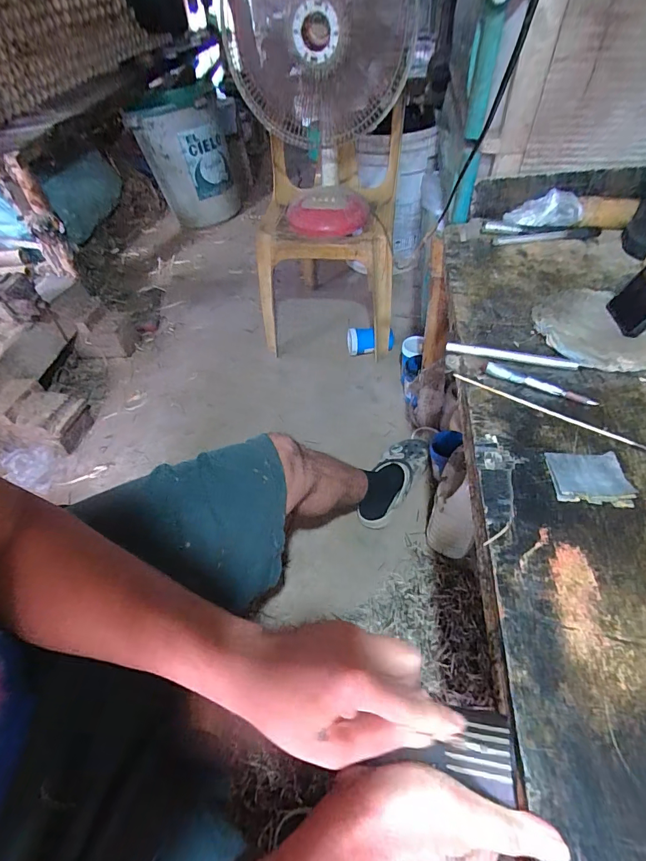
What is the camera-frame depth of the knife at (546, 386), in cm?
48.2
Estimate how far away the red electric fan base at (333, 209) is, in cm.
111.9
